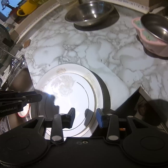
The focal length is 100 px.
Q: point x=144, y=73 further from lens than the faucet seen at x=22, y=60
Write 1 for yes and 0 for no.
A: 0
Q: 0.4 m — is point x=156, y=28 closer than that to the camera? Write 1 for yes and 0 for no.
A: 1
Q: Seen from the camera, which is farther off, point x=105, y=79 or point x=18, y=21?
A: point x=18, y=21
